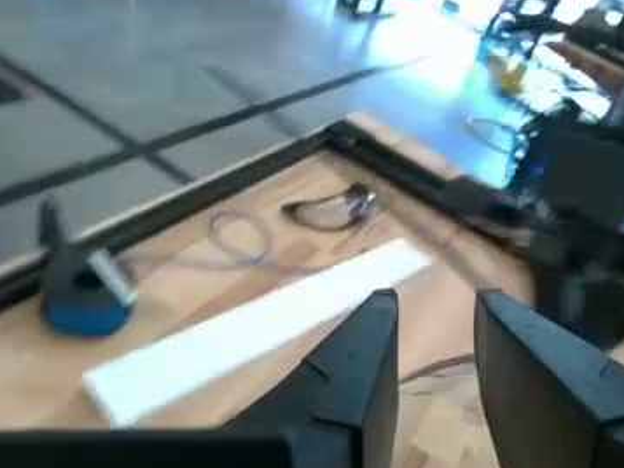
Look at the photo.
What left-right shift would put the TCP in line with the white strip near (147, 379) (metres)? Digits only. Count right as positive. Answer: -0.20
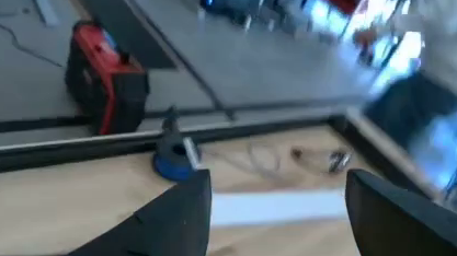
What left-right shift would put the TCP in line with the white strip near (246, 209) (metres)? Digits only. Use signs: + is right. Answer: -0.02
